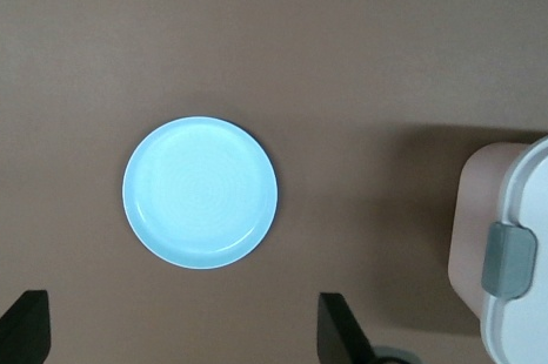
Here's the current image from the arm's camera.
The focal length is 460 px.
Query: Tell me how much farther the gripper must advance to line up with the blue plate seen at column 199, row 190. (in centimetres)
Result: About 39.4 cm along the axis.
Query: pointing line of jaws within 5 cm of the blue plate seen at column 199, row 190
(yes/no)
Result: yes
